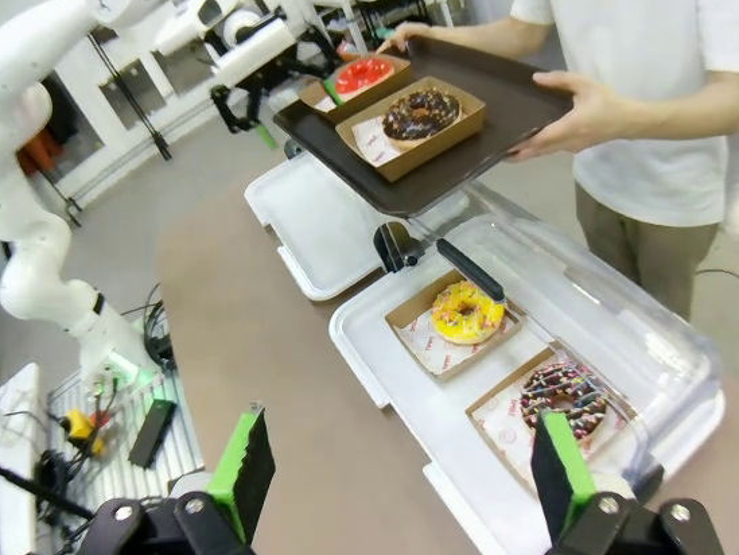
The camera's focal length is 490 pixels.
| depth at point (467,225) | 0.703 m |
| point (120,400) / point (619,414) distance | 0.960 m |
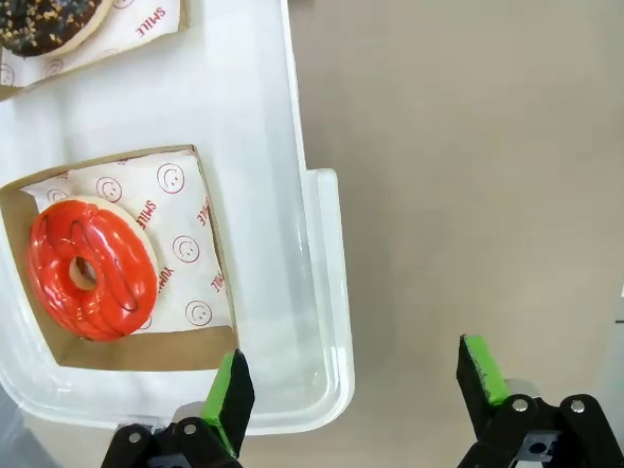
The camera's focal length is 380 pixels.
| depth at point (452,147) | 0.232 m |
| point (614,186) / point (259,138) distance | 0.293 m |
